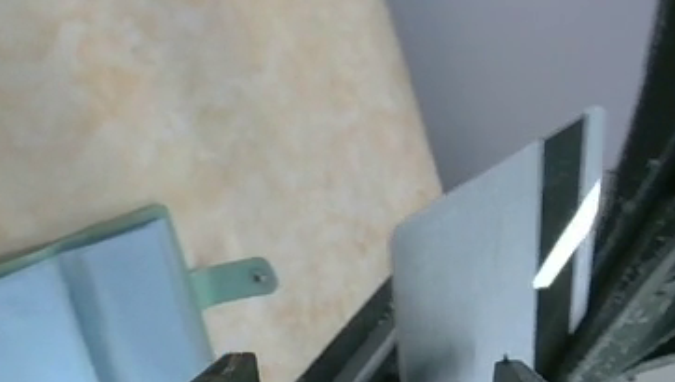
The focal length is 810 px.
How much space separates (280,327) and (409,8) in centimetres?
40.6

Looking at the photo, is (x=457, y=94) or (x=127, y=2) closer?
(x=127, y=2)

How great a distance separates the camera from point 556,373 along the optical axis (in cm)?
17.5

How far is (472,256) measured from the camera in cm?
14.1

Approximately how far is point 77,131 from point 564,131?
0.987 feet

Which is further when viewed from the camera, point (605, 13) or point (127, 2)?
point (605, 13)

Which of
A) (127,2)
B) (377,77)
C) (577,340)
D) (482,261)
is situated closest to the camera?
(482,261)

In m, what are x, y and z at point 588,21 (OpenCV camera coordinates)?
(0.229, -0.153, 0.745)

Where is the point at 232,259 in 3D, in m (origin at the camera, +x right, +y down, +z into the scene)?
(-0.062, 0.042, 0.479)

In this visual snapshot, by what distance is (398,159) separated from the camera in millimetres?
712

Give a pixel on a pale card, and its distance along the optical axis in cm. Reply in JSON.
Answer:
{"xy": [480, 332], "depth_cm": 15.2}

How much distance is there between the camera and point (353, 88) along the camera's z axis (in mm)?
664

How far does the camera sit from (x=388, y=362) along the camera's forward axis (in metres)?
0.598

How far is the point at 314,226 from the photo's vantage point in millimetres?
570

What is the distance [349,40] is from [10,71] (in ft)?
1.154

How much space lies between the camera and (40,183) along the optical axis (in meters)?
0.370

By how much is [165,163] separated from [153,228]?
4.5 cm

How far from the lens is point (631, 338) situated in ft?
0.592
